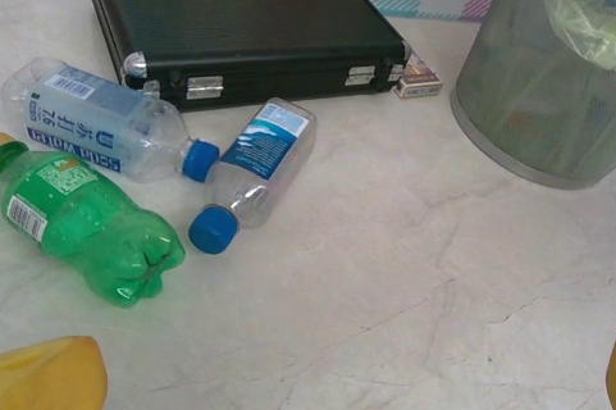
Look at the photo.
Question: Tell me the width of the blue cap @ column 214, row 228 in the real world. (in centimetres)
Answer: 3.4

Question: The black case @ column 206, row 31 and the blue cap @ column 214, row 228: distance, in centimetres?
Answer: 20.9

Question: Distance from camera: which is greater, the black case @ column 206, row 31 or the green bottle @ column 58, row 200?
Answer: black case

